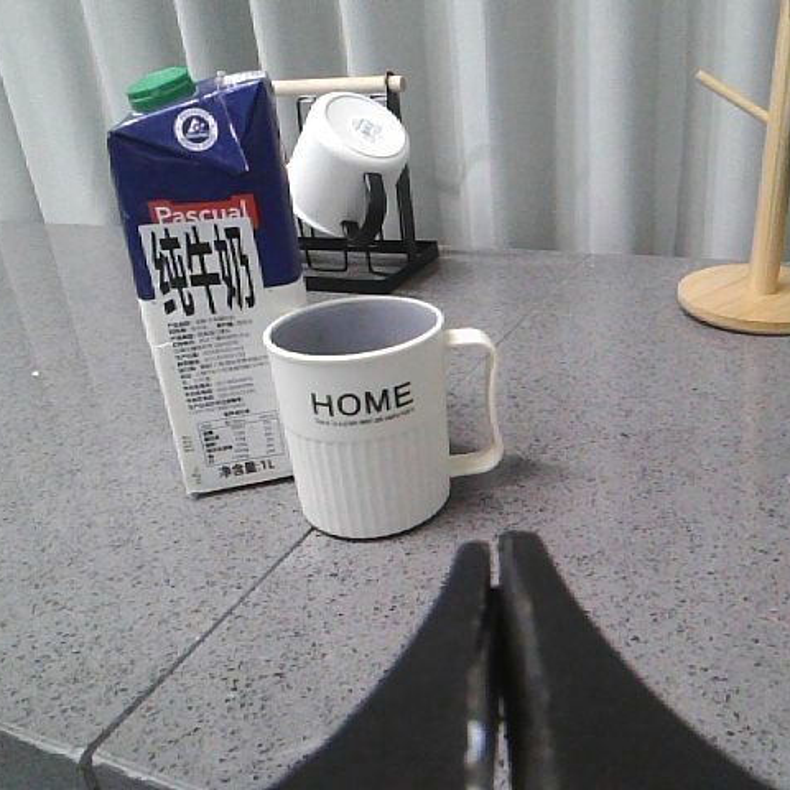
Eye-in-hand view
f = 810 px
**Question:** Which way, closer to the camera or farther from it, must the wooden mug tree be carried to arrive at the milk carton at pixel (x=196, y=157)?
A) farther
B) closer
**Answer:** B

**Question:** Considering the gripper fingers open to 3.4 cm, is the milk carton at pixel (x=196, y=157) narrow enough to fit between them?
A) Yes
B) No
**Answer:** B

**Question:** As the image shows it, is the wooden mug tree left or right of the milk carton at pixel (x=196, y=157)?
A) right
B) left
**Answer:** A

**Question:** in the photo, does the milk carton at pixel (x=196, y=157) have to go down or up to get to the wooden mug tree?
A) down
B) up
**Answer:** A

